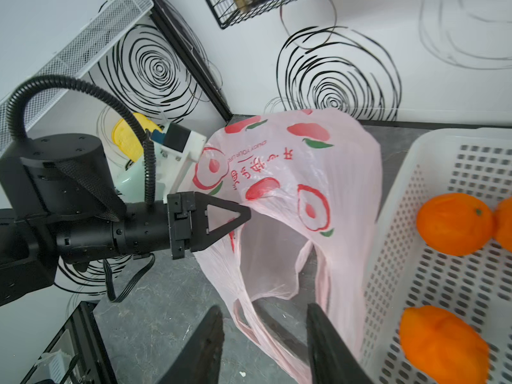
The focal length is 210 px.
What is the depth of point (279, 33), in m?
0.493
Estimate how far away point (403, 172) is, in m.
0.288
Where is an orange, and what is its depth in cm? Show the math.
Position in the image: (453, 218)
Opposite edges: (448, 253), (462, 193)
Apparent size = √((462 − 448)² + (253 − 193)²) = 62 px
Actual size ≈ 7.3 cm
Distance from the camera = focal length × actual size ÷ apparent size = 210 × 7.3 ÷ 62 = 24.7 cm
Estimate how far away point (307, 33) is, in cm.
45.5
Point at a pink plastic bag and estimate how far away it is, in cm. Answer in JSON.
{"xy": [295, 164], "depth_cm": 24.6}
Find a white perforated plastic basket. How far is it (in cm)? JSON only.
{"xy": [494, 287], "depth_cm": 26.7}
